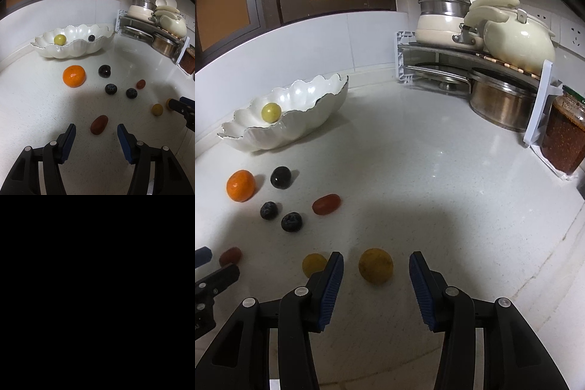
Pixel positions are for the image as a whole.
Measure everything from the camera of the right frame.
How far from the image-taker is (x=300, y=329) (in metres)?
0.046

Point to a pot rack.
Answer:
[478, 62]

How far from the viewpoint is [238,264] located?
0.446 ft

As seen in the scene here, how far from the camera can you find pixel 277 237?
160mm

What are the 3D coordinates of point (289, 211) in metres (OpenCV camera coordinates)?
(-0.110, 0.017, 0.182)

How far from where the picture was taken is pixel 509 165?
228 millimetres

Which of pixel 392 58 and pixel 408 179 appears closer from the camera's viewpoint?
pixel 408 179

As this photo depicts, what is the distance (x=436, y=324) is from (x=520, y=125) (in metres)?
0.388

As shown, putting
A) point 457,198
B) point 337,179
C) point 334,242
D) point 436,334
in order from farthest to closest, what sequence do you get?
point 337,179, point 457,198, point 334,242, point 436,334

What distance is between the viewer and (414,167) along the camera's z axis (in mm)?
223

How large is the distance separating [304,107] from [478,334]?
49.8 centimetres

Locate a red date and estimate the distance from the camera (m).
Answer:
(326, 204), 0.173 m

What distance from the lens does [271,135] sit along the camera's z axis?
21.9cm

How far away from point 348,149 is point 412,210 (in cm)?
13.5

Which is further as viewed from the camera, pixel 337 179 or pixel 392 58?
pixel 392 58

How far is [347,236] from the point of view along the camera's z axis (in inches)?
6.38

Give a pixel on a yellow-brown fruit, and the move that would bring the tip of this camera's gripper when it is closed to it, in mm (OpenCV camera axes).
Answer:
(375,265), offset (-1, 6, -1)

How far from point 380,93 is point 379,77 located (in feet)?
0.390

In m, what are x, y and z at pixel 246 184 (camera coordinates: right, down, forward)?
(-0.183, -0.017, 0.185)

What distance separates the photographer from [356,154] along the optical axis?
0.242 metres
